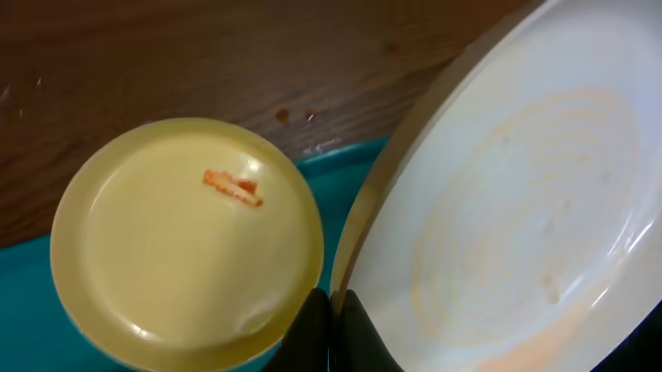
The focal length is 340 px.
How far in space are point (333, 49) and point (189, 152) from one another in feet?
0.503

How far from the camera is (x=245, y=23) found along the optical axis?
0.955ft

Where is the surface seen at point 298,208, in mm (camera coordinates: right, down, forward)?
(-27, 17, 269)

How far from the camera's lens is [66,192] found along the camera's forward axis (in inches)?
9.14

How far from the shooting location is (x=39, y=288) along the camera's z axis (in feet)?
0.833

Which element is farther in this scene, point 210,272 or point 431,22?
point 431,22

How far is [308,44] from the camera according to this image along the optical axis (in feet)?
0.975

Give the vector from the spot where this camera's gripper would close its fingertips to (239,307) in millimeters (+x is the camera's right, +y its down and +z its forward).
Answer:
(-73, 63, 173)

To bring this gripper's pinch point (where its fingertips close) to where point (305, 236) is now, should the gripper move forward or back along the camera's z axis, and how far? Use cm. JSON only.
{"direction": "forward", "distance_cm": 17.7}

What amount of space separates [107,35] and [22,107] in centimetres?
8.7

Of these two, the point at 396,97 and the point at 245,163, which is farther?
the point at 396,97

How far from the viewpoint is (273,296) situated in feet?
0.891

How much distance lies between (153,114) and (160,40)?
6.3 cm

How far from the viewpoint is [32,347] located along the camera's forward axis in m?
0.251

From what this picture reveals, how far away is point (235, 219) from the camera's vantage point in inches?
10.50

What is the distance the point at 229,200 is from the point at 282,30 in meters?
0.157

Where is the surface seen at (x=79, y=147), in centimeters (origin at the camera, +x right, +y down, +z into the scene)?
(-20.4, -3.2, 26.8)

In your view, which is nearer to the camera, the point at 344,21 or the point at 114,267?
the point at 114,267

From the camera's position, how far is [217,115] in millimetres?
283

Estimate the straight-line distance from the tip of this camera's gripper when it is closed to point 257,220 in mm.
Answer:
183

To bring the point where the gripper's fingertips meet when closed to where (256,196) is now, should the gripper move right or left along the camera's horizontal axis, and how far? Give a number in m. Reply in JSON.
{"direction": "left", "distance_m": 0.059}

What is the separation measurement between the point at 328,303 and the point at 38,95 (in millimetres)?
311

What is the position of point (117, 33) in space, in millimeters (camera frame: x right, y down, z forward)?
(-179, -128, 276)

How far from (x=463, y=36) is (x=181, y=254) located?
318 millimetres

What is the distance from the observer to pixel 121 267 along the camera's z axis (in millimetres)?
253
